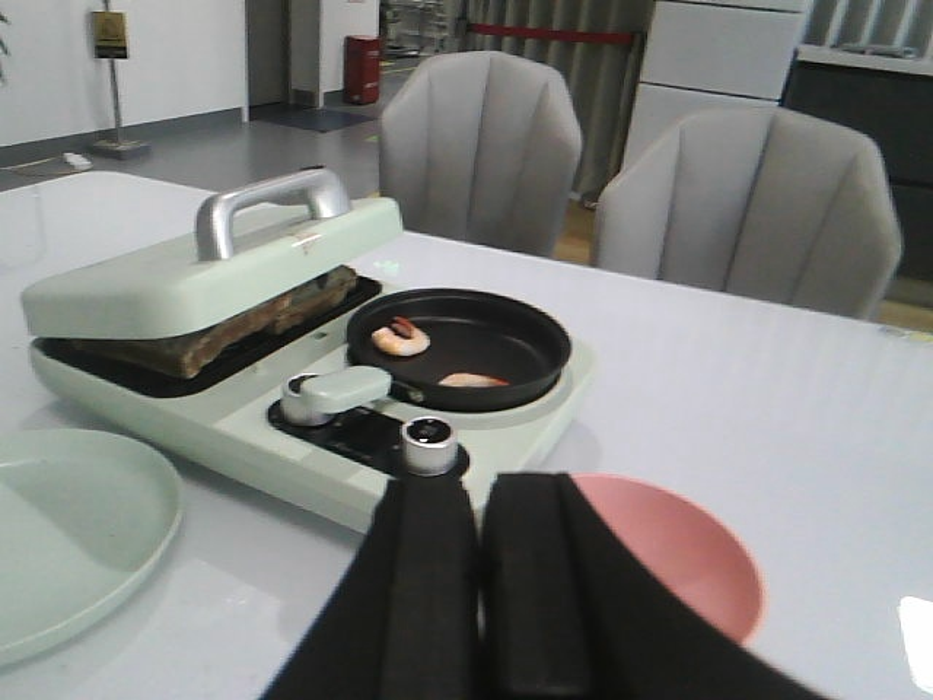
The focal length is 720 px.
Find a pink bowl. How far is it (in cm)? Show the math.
Pixel: (678, 540)
Opposite edges: (605, 474), (760, 615)
Span in the image = √((760 − 605)² + (615 − 474)²) = 210 px
Physical span ≈ 11.2 cm
Depth = focal length × physical span / span in the image = 720 × 11.2 / 210 = 38.4 cm
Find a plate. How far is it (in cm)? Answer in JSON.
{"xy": [89, 496], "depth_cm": 43.9}
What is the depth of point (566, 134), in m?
1.653
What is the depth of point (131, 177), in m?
1.090
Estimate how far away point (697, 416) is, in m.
0.605
